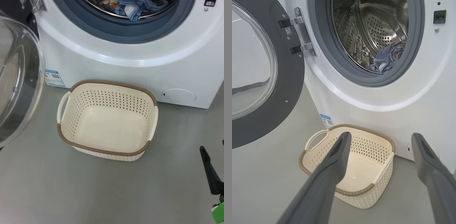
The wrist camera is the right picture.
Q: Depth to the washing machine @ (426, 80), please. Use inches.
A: 12.3 in
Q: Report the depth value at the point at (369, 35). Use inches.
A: 24.3 in
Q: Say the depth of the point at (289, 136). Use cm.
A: 82.6 cm
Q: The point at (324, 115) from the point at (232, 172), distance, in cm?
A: 46.0 cm
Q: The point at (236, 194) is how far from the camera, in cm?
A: 61.8 cm
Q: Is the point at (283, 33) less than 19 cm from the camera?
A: no
